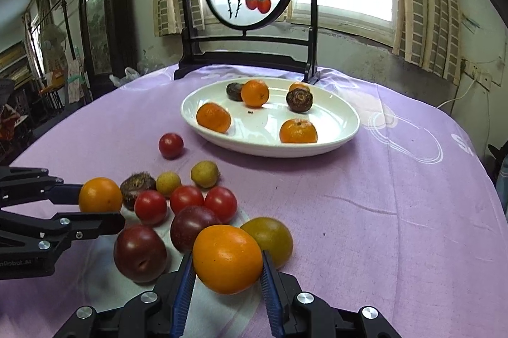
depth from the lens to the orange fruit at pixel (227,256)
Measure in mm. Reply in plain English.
The camera is separated from the orange fruit at pixel (227,256) by 98 millimetres.

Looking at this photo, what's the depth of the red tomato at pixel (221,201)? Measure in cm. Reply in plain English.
The camera sees the red tomato at pixel (221,201) at a depth of 17.6 centimetres.

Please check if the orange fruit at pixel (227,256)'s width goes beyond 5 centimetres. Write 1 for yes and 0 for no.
0

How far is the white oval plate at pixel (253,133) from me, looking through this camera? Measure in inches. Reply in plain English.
The white oval plate at pixel (253,133) has a depth from the camera of 10.8 inches.

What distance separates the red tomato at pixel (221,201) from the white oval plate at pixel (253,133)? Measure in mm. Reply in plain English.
In the real scene, the red tomato at pixel (221,201) and the white oval plate at pixel (253,133) are separated by 136 millimetres, point to point.

